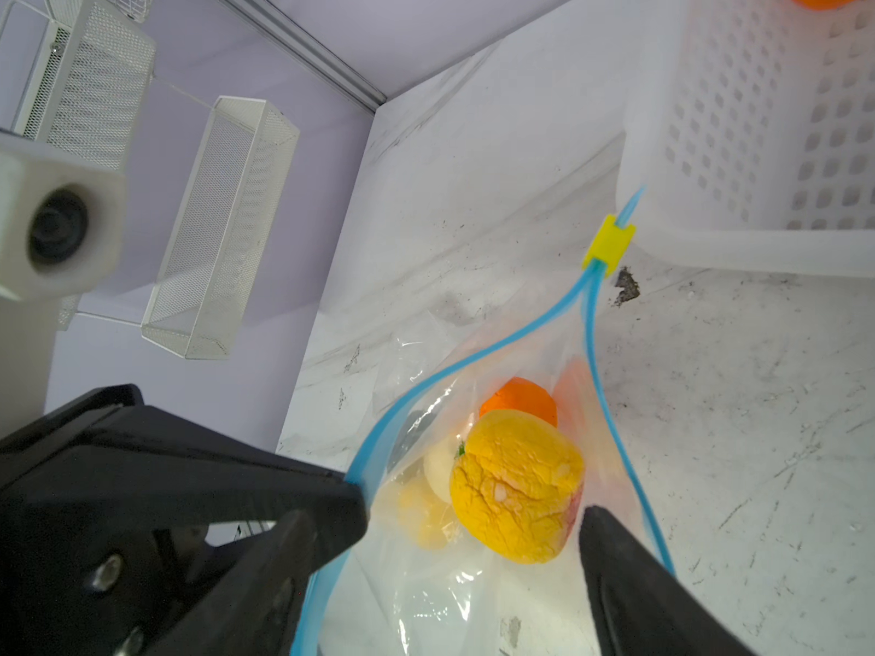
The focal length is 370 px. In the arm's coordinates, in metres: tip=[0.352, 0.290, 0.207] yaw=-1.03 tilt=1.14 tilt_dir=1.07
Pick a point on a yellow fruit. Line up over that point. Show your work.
Yellow fruit: pixel (516, 493)
Spot straight below the gripper: (681, 509)
Offset right in the image ≈ -0.028 m
Offset up in the image ≈ 0.009 m
Image right, in the arm's axes = (cos(yaw), sin(yaw)) = (cos(-1.03), sin(-1.03)) = (0.515, -0.857)
Image up, in the arm's axes = (-sin(yaw), cos(yaw)) = (0.857, 0.515)
Move = offset right * image right + offset up * image up = -0.028 * (0.515, -0.857) + 0.009 * (0.857, 0.515) = (-0.007, 0.029) m
Goal = tip + move = (0.352, 0.290) + (-0.007, 0.029) = (0.345, 0.319) m
Distance to move = sqrt((-0.007)^2 + 0.029^2) = 0.030 m
Lined up before the move (within 0.02 m)? 0.030 >= 0.02, so no
